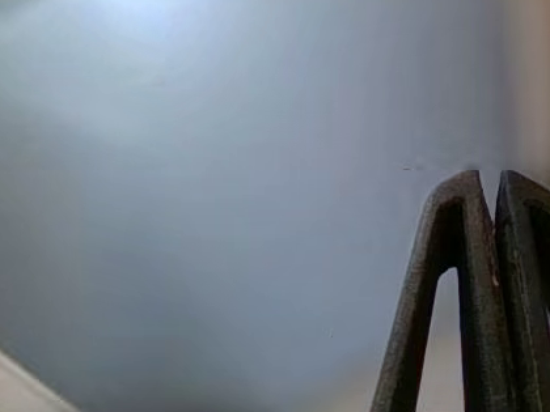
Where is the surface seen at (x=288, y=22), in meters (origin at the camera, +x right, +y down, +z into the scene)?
(0.014, -0.160, 0.751)

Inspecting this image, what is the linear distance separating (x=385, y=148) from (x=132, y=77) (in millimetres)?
306

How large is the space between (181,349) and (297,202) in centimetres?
24.0

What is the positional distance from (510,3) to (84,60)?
16.51 inches

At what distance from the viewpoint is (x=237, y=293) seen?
3.245 ft

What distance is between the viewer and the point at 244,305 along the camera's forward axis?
1.01m

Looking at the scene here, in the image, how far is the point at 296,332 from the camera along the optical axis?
1101mm

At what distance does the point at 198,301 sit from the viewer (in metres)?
0.97

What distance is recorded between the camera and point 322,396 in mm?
1232

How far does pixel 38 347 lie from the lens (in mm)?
912

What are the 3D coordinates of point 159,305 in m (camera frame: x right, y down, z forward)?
(-0.120, 0.107, 0.940)

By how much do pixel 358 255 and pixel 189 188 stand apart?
28.2cm

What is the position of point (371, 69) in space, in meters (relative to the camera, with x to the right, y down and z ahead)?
(0.095, -0.133, 0.828)

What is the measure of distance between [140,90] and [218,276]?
28.0 cm

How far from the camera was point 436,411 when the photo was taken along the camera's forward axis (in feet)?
3.63

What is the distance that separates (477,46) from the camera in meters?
0.87

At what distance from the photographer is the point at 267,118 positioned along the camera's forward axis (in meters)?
0.82

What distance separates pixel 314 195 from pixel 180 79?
23.7 centimetres
